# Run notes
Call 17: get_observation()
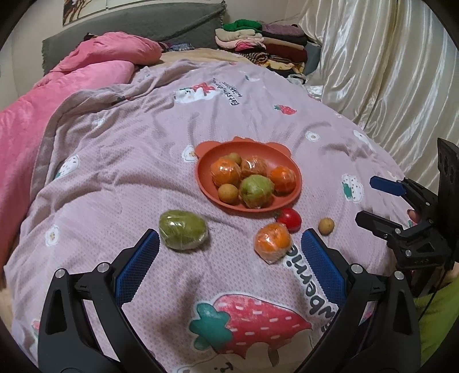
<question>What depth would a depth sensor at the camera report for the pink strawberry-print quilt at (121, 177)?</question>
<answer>22.0 centimeters</answer>
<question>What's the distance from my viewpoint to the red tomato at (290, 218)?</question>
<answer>20.6 centimeters</answer>
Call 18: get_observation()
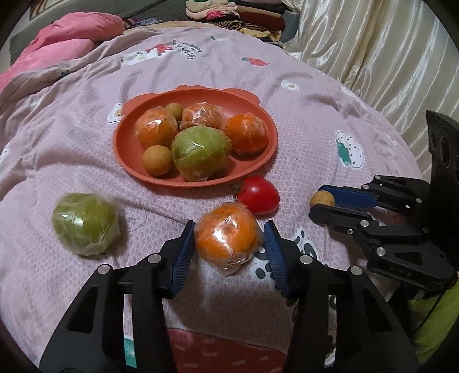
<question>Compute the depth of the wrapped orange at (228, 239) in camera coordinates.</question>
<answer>9.6 centimeters</answer>
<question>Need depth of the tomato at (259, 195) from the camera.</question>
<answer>12.3 centimeters</answer>
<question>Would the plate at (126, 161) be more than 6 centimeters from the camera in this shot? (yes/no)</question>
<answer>yes</answer>
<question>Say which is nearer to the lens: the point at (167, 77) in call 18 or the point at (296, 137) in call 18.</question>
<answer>the point at (296, 137) in call 18</answer>
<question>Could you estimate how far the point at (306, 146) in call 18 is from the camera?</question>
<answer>17.5 centimeters</answer>
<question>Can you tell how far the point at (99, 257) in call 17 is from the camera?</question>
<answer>14.7 centimeters</answer>
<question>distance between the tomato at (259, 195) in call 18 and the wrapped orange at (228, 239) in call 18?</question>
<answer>4.2 centimeters</answer>
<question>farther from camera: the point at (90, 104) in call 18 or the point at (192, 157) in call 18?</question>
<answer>the point at (90, 104) in call 18</answer>
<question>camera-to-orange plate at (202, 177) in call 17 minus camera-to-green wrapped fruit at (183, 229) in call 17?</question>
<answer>7.6 centimeters</answer>
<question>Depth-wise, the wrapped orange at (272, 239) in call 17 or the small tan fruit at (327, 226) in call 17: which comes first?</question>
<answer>the wrapped orange</answer>
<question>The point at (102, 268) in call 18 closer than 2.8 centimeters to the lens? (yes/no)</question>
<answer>no</answer>
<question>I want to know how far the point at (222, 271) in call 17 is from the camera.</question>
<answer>17.2 centimeters</answer>
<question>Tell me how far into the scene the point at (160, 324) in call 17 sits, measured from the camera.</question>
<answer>11.9 centimeters</answer>
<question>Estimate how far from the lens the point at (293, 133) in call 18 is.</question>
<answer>18.4 centimeters</answer>
